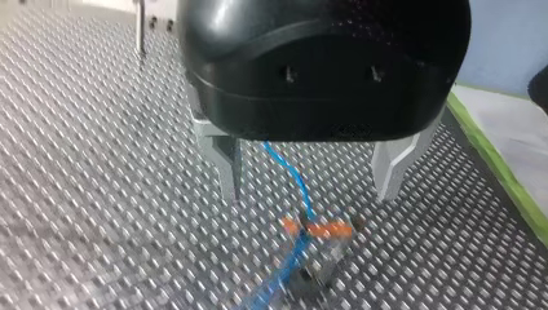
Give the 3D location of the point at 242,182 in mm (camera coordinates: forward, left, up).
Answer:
(453, 40, -22)

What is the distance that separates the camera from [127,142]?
0.459m

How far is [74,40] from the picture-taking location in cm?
61.3

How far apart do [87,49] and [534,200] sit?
0.702 metres

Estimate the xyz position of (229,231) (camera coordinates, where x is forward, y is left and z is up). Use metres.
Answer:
(0.392, 0.048, -0.068)

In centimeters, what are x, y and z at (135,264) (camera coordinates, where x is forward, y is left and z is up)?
(34.1, 12.3, -8.7)

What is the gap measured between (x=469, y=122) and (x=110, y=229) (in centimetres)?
63.7

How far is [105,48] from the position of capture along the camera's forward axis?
0.617m

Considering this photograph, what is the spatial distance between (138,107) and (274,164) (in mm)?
195

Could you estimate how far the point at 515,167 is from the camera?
25.23 inches

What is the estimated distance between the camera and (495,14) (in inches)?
33.41

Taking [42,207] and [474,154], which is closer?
[42,207]

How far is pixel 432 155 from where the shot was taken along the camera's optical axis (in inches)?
23.62

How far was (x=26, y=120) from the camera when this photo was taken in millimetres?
449

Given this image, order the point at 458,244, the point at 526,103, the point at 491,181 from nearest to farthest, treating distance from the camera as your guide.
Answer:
the point at 458,244 < the point at 491,181 < the point at 526,103

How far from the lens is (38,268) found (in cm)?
31.8

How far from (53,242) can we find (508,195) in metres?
0.568

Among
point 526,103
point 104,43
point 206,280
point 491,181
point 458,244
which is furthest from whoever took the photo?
point 526,103

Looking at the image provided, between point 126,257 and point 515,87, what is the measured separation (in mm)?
929

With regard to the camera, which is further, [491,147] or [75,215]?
[491,147]

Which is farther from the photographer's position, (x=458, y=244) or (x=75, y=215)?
(x=458, y=244)

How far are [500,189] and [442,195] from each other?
11.3 cm

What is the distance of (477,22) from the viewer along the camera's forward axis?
865 mm
